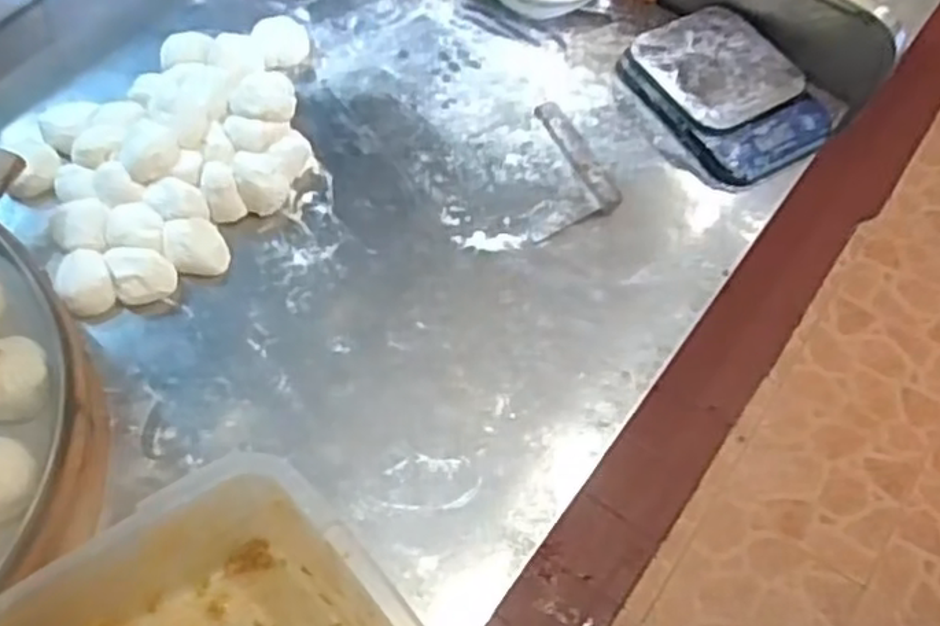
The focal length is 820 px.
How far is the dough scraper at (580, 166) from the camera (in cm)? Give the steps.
Opposite edges: (551, 102), (542, 242)
True size ~ 14.5 cm
Size in pixels = sqrt((551 - 542)**2 + (242 - 102)**2) = 140 px
Depth = focal length * true size / size in pixels = 820 * 14.5 / 140 = 84.9 cm
